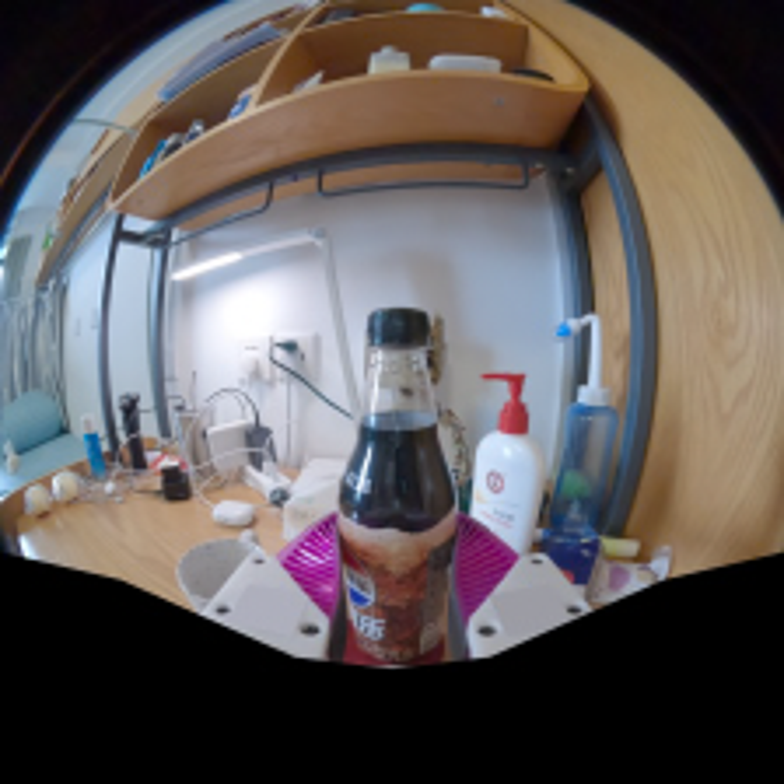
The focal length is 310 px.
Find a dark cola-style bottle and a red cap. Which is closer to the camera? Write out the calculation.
Dark cola-style bottle: pixel (397, 516), depth ≈ 9.8 cm
Red cap: pixel (512, 421), depth ≈ 24.7 cm
Comparison: 9.8 < 24.7
Closer: dark cola-style bottle
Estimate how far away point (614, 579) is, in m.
0.187
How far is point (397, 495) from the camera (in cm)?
9.9
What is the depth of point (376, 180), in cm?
43.9
